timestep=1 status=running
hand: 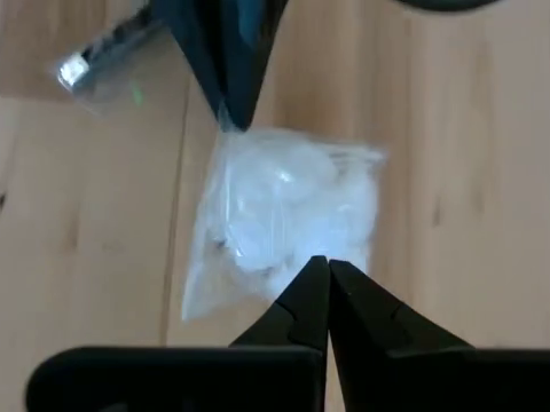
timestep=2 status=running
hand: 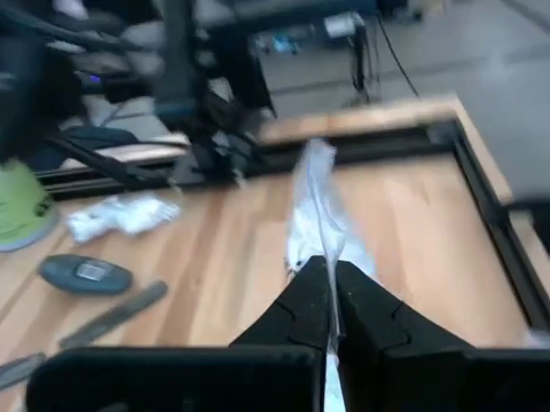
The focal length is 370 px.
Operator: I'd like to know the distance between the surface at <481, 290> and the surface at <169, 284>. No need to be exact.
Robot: About 14 inches
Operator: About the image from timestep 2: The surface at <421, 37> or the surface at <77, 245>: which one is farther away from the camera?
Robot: The surface at <421, 37>
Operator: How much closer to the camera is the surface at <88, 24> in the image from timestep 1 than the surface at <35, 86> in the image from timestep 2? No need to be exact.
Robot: 2 inches
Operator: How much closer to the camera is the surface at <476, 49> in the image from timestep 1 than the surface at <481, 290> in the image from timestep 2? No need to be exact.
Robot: 5 inches
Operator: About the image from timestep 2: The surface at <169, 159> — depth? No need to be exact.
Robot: About 26 inches
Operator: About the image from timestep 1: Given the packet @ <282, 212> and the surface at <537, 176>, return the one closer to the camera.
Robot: The packet @ <282, 212>
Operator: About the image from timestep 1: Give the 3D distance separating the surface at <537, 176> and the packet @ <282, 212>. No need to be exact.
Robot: About 6 inches
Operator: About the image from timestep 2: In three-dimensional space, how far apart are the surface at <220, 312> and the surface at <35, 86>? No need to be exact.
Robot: About 11 inches
